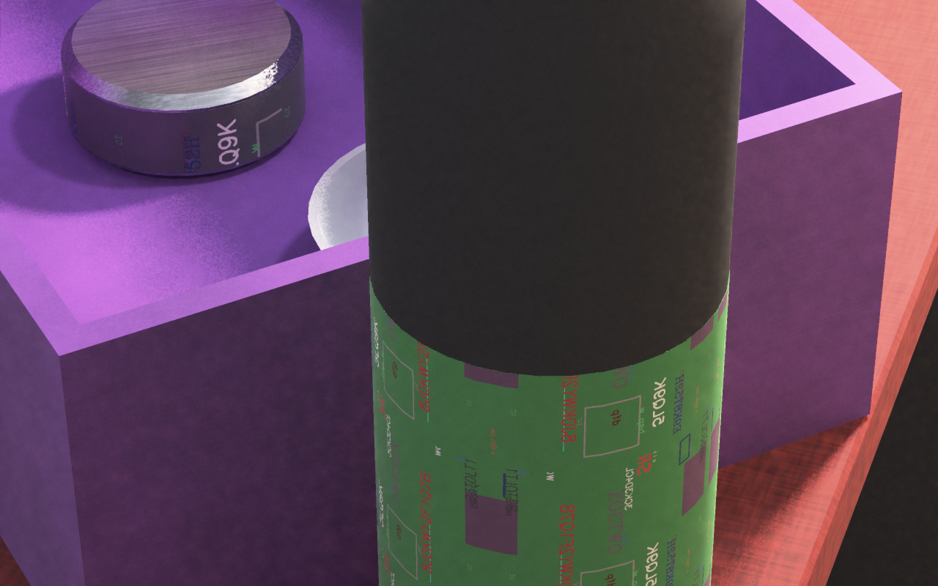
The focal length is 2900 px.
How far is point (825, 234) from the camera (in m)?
0.85
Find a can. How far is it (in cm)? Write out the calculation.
Position in the image: (184, 83)
Edge pixels: (64, 89), (305, 89)
Size in pixels = 305 - 64 = 241 px
Physical size ≈ 8.4 cm
Distance = focal length · physical size / size in pixels = 2900 · 8.4 / 241 = 101.1 cm
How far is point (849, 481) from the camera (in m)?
0.89
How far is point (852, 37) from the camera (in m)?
1.09
